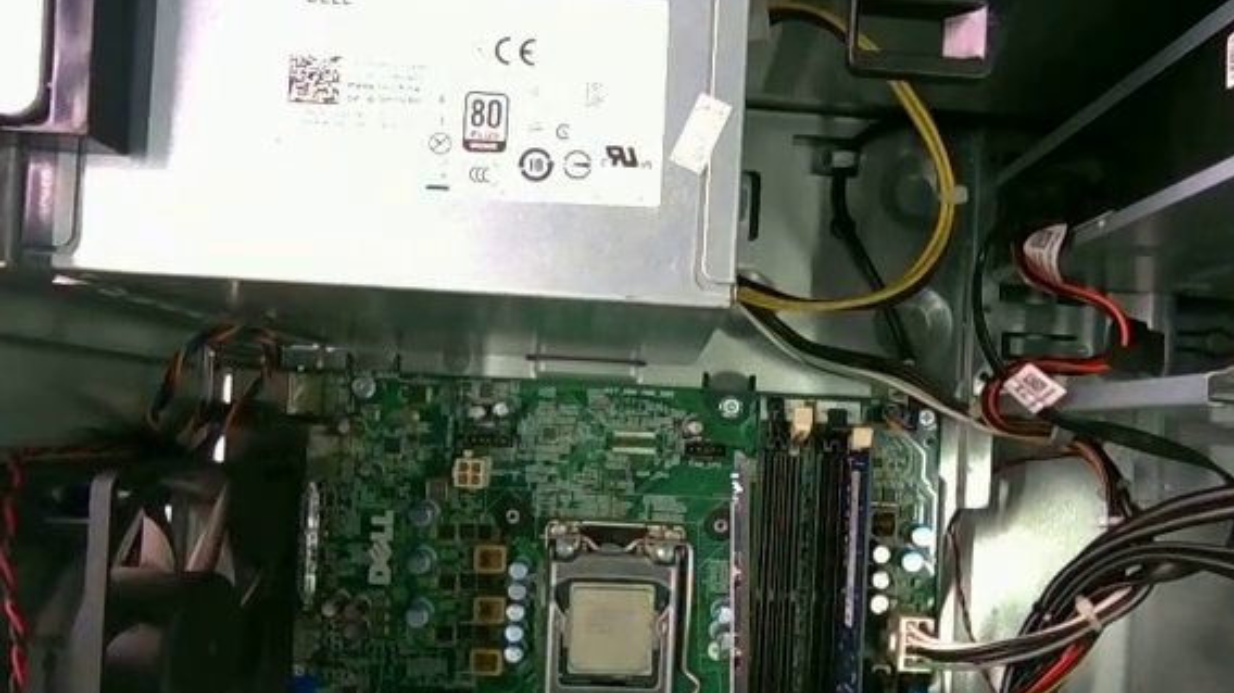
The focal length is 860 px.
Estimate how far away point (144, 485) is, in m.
0.177
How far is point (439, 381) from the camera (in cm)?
31.1
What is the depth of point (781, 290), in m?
0.327
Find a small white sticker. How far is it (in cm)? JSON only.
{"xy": [691, 150], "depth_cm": 17.3}
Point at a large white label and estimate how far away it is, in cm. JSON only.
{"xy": [442, 92], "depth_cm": 17.1}
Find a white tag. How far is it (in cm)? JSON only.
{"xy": [1030, 385], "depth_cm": 24.7}
